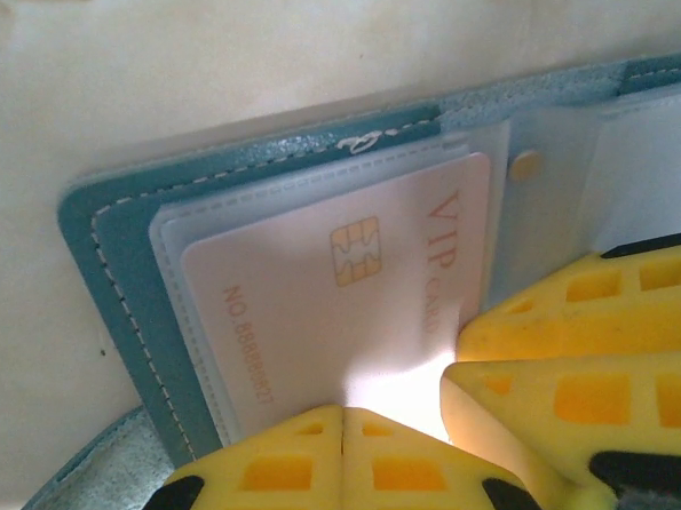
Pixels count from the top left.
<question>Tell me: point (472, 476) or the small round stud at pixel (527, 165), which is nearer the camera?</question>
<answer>It's point (472, 476).</answer>
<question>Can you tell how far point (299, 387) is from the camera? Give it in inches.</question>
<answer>3.3 in, roughly.</answer>
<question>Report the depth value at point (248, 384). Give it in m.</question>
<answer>Approximately 0.079 m.</answer>
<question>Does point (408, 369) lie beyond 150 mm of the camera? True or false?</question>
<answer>False</answer>
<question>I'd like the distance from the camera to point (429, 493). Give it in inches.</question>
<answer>About 2.4 in.</answer>
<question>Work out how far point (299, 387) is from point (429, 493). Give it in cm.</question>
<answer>It comes to 3.2 cm.</answer>
